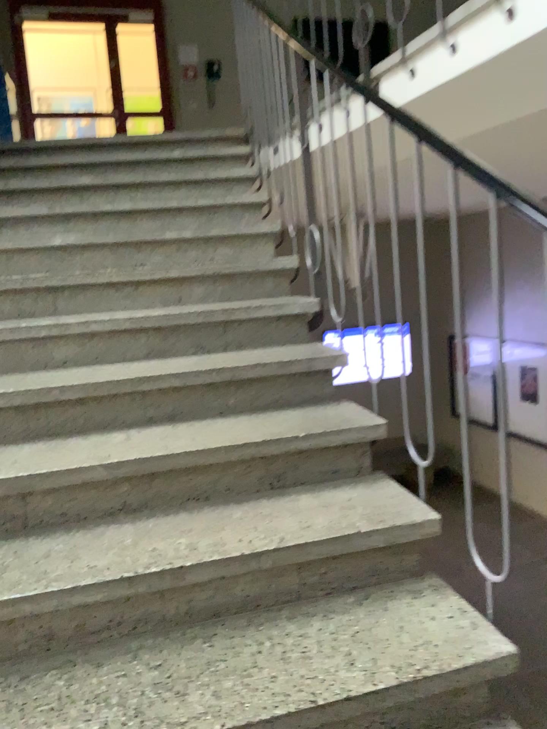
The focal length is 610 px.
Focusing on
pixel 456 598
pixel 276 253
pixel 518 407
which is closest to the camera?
pixel 518 407

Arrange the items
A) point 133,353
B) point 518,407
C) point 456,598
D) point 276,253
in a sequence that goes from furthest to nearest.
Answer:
point 276,253, point 133,353, point 456,598, point 518,407

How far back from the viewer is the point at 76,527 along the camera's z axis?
4.99 feet

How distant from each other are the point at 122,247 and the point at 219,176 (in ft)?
3.18

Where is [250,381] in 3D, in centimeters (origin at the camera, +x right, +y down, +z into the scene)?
(-7, 8, 193)

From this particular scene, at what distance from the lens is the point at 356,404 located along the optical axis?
6.19 feet

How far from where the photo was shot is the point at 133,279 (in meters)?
2.37

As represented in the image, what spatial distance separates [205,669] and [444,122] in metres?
2.44

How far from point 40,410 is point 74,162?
6.90ft

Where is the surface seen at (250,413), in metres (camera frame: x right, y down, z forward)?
(-0.07, 0.18, 1.89)

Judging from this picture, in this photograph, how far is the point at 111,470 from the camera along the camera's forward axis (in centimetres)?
156

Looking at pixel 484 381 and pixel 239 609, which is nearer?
pixel 484 381

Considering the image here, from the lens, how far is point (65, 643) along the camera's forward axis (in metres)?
1.28

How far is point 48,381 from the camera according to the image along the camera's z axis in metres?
1.83

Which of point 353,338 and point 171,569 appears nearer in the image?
point 171,569

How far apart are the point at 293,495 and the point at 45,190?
2258 mm

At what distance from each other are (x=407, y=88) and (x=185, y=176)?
1.26 metres

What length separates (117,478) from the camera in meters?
1.57

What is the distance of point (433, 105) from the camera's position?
8.57ft

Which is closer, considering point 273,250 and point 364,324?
point 364,324

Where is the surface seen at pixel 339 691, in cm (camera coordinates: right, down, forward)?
(12, 60, 109)

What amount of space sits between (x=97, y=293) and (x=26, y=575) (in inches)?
51.5

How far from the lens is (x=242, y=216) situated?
9.61 ft
